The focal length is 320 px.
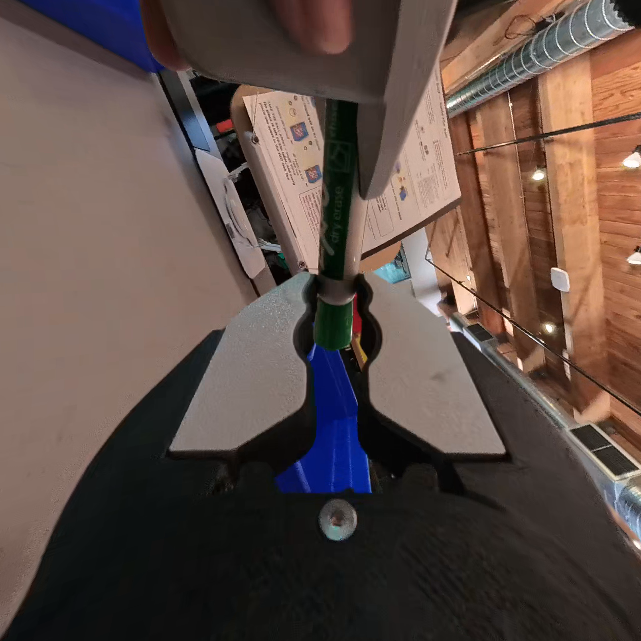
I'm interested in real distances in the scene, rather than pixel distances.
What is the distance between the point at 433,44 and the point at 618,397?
412.4 cm

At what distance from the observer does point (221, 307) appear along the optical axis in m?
0.42

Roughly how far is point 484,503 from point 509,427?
1.8 cm

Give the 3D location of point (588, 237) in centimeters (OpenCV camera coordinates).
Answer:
(278.0, -87.3, 310.8)

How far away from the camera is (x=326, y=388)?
633 millimetres

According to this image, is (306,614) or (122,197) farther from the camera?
(122,197)

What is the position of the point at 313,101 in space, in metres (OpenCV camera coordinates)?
(-0.010, -0.338, 0.468)

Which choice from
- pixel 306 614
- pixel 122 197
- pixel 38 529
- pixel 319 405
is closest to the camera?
pixel 306 614

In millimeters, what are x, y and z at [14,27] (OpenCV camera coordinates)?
(-217, -209, 224)

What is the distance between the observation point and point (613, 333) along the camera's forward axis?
3.43m

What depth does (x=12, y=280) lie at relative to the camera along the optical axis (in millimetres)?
177

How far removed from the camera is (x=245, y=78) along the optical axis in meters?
0.07

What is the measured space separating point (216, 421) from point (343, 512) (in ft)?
0.11

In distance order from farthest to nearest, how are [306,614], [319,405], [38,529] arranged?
[319,405]
[38,529]
[306,614]

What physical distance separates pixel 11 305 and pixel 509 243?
5227 millimetres

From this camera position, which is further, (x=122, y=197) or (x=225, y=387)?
(x=122, y=197)

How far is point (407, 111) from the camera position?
7.7 centimetres

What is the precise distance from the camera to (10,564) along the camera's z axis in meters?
0.15

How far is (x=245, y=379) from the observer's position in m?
0.08

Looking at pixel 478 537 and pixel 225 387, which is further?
pixel 225 387

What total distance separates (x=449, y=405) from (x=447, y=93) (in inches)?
210.55

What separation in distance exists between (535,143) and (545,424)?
4761 mm

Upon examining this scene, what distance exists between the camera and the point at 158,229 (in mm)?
331
